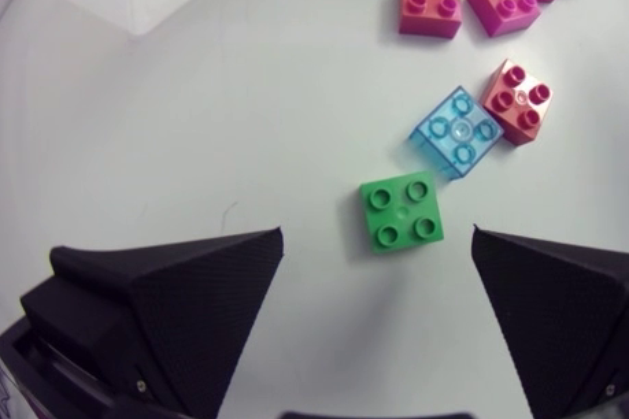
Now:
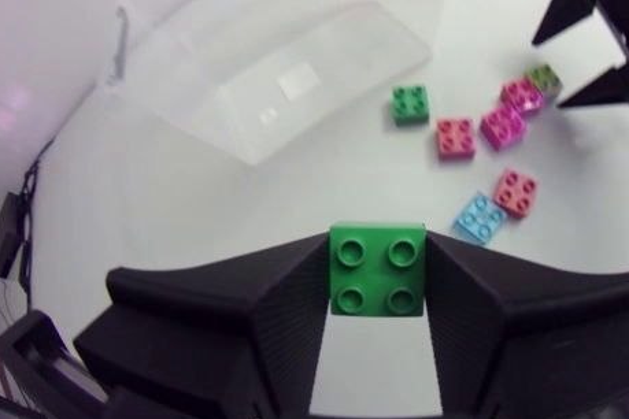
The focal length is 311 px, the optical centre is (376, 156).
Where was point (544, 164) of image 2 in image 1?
[558, 70]
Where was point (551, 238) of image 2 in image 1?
[558, 181]
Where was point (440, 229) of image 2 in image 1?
[392, 139]
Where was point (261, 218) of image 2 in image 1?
[137, 109]
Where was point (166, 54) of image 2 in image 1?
out of view
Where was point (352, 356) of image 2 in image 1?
hidden
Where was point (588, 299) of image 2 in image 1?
on the gripper
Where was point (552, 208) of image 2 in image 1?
[564, 136]
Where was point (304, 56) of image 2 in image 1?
out of view
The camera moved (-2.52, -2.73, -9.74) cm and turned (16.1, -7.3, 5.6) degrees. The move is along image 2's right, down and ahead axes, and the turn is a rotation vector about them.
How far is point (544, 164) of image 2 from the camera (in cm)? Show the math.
Same point in image 1: (558, 70)
Lens distortion: too large to triangulate
Depth ≈ 25.5 cm
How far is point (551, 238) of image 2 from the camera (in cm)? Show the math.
Same point in image 1: (558, 181)
Lens distortion: too large to triangulate
Depth ≈ 22.9 cm
